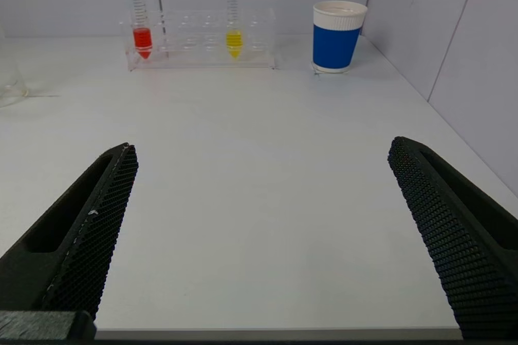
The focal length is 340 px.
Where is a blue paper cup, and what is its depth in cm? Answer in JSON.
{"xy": [338, 15], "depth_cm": 45.5}
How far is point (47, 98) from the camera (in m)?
0.46
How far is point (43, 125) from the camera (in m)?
0.41
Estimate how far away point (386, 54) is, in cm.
56.5
